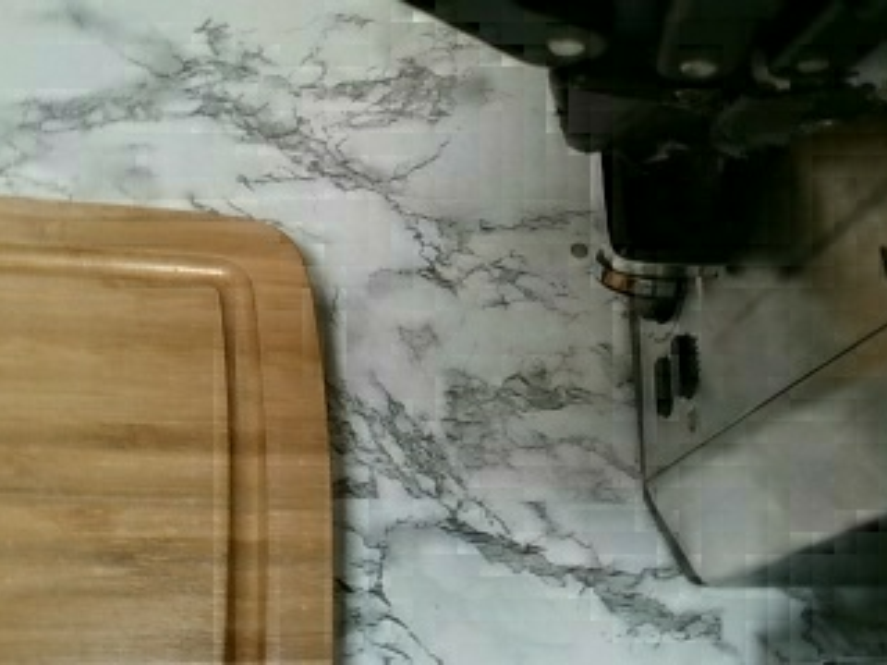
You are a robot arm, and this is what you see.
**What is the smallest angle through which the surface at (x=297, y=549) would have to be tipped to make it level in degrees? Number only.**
2

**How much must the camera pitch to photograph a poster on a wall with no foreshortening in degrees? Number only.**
67

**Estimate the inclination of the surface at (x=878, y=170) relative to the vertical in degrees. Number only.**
5

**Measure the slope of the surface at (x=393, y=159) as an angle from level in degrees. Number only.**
0

